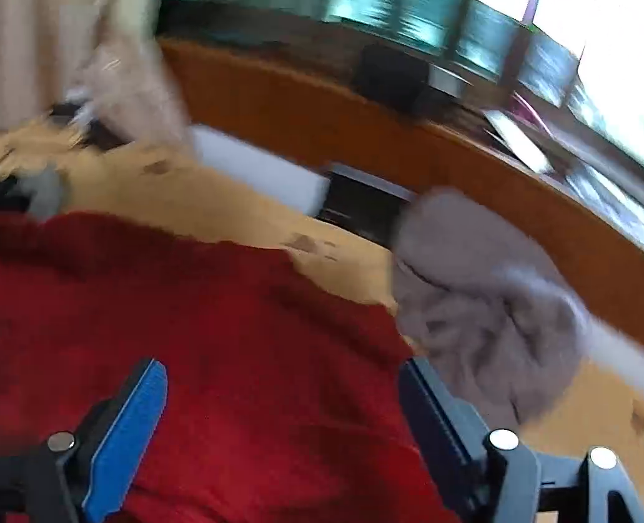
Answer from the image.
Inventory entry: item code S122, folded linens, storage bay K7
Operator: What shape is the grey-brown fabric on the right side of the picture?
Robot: It is a rounded, crumpled heap.
Operator: Which is the far one, the point at 483,316 or the point at 226,204? Use a full sentence.
Robot: Given the point at 483,316 and the point at 226,204, the farther one from the lens is the point at 226,204.
Operator: Which is the more distant of the spot at 158,509 and the spot at 516,230? Use a full sentence.
Robot: Depth comparison of the spot at 158,509 and the spot at 516,230: the farther is the spot at 516,230.
Operator: Please report how much more distance separates the camera from the spot at 376,249 than from the spot at 426,100. No need to be exact. Use a full sentence.
Robot: The spot at 376,249 sits deeper in the scene than the spot at 426,100, by 63mm.
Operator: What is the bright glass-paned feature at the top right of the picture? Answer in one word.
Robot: Window
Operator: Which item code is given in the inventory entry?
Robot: The item code is S122.
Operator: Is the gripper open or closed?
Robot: The gripper is open.
Operator: How far are the spot at 565,266 and the spot at 158,509 from each other? No need to be exact. Use a full sentence.
Robot: The distance of the spot at 565,266 from the spot at 158,509 is about 431mm.
